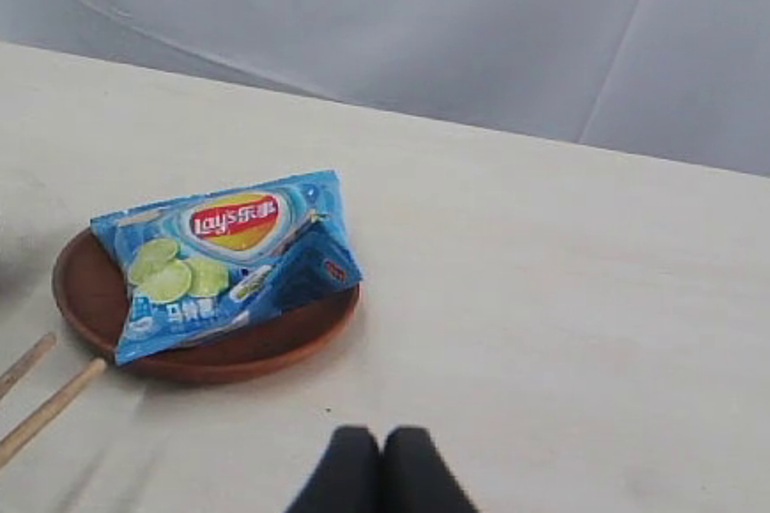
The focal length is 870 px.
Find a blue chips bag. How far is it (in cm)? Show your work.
Position in the image: (215, 262)
Endpoints: (127, 286), (346, 233)
Size in the image = √((346 − 127)² + (286 − 233)²) = 225 px
True size ≈ 10.4 cm
Distance from the camera = focal length × true size ÷ size in the image = 870 × 10.4 ÷ 225 = 40.2 cm
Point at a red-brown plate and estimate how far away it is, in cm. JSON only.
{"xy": [89, 289], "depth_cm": 42.7}
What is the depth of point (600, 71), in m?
0.884
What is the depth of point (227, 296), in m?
0.387
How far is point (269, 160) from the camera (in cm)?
59.4
